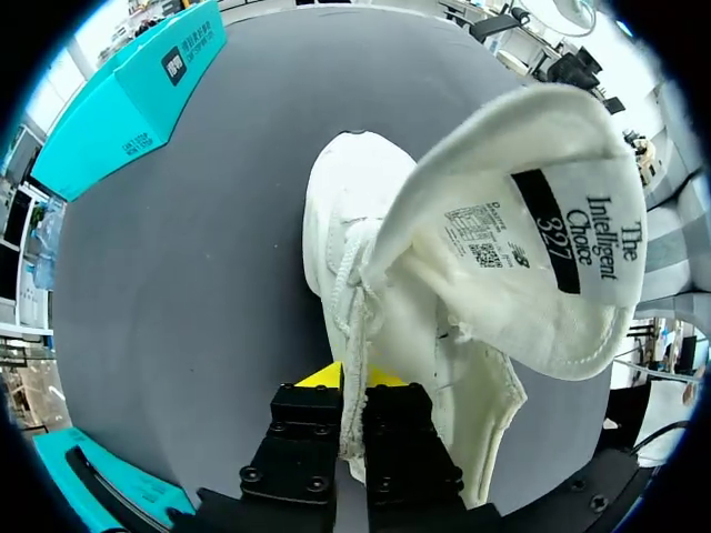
Tell me the distance between the camera and the spot at [168, 302]. Measure in millimeters. Use a full sentence.

The spot at [168, 302] lies at roughly 162mm from the camera.

Estimate the camera's range to the spot at [286, 334]. Measure in millimeters. Use a full sentence.

Measured from the camera, the spot at [286, 334] is 168mm away.

Looking at this photo, what's the depth of the spot at [223, 222], in millimeters? Use a full sentence.

The camera is separated from the spot at [223, 222] by 180mm.

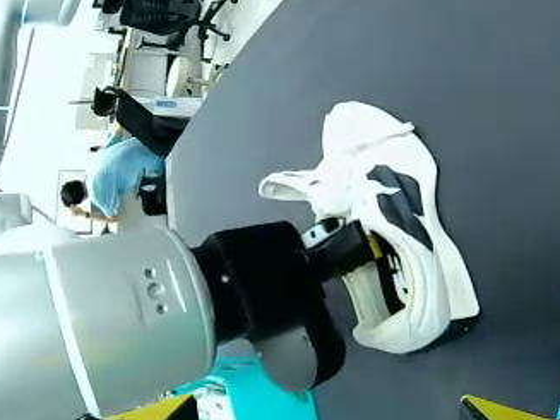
Tell me the distance between the camera and the spot at [242, 6]. Measure in millimeters. Use a full sentence.

The spot at [242, 6] lies at roughly 2649mm from the camera.

Estimate the camera's range to the shoe located at [393, 230]. Measure in millimeters. Use a full sentence.

Measured from the camera, the shoe located at [393, 230] is 296mm away.

Looking at this photo, what's the depth of the spot at [437, 223], in millimeters? Use a full sentence.

The camera is separated from the spot at [437, 223] by 336mm.

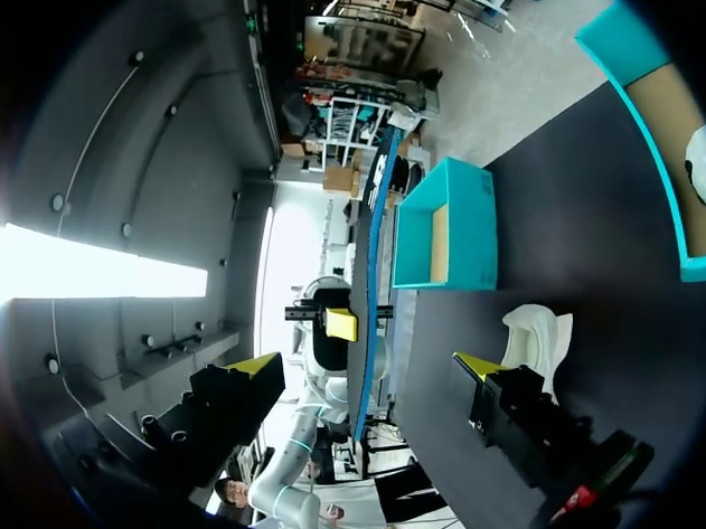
Tell me the distance between the camera and the spot at [556, 213]. Measure in millimeters. Use a full sentence.

The spot at [556, 213] lies at roughly 292mm from the camera.

Estimate the camera's range to the spot at [302, 206]. Measure in millimeters. Use a full sentence.

Measured from the camera, the spot at [302, 206] is 4989mm away.

Looking at this photo, what's the depth of the spot at [336, 214], in millimeters? Use a full sentence.

The camera is separated from the spot at [336, 214] by 4920mm.

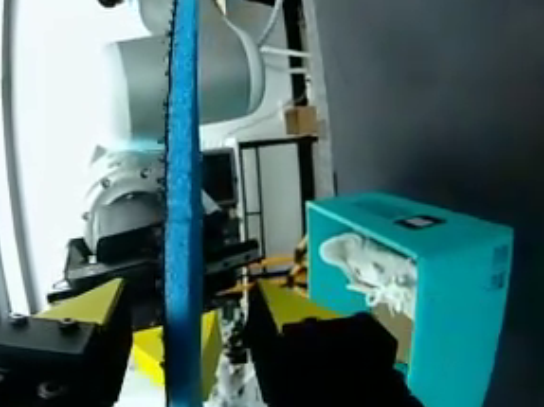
Tell me the distance between the camera and the spot at [499, 214]. Measure in millimeters. Use a full sentence.

The spot at [499, 214] lies at roughly 425mm from the camera.

Estimate the camera's range to the spot at [489, 262]. Measure in millimeters. Use a full sentence.

Measured from the camera, the spot at [489, 262] is 394mm away.

Looking at this photo, what's the depth of the spot at [423, 354], in millimeters? Use a full sentence.

The camera is separated from the spot at [423, 354] by 390mm.

